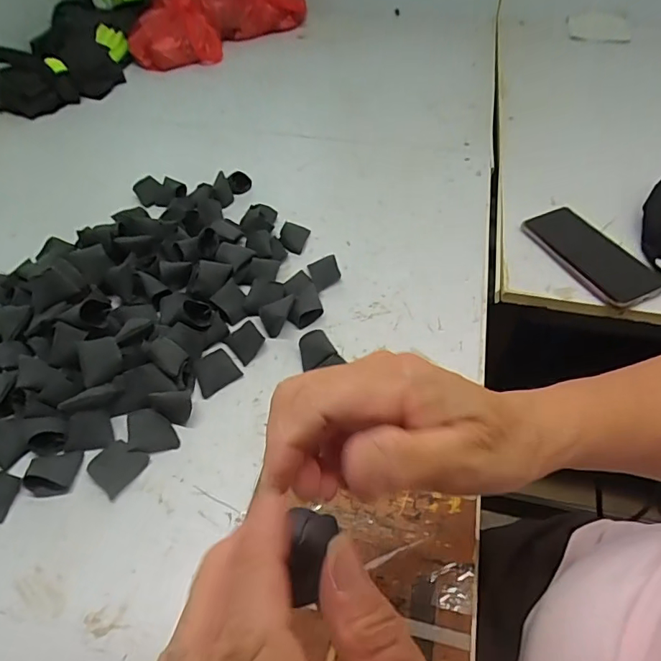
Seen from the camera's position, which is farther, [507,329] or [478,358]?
[507,329]

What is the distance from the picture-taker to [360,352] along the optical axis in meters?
0.499

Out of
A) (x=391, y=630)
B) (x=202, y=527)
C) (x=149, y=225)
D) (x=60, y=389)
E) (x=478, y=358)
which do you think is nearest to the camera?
(x=391, y=630)

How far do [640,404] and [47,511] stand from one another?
1.441ft

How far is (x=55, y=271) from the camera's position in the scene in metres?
0.479

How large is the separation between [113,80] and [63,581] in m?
0.870

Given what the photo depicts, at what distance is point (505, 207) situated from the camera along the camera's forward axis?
63.6 centimetres

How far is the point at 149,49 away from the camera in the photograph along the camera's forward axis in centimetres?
93.4

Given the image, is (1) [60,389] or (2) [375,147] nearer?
(1) [60,389]

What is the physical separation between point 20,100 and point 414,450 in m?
0.969

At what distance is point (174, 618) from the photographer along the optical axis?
348mm

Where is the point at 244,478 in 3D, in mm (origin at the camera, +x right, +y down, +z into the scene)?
(-75, 129, 418)

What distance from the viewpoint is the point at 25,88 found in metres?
0.811

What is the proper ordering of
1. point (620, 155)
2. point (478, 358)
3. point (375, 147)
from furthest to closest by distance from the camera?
point (375, 147), point (620, 155), point (478, 358)

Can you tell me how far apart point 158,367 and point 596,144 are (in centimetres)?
61.6

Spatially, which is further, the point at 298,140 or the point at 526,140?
the point at 298,140

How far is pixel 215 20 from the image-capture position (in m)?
1.016

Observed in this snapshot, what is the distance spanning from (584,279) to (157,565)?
52.1cm

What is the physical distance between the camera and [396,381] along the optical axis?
6.86 inches

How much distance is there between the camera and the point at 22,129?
840 mm

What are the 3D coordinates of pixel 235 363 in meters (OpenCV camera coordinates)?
(-0.098, 0.034, 0.495)

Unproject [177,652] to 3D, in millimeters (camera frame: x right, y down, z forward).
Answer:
(-41, 87, 129)

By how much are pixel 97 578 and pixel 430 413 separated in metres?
0.332
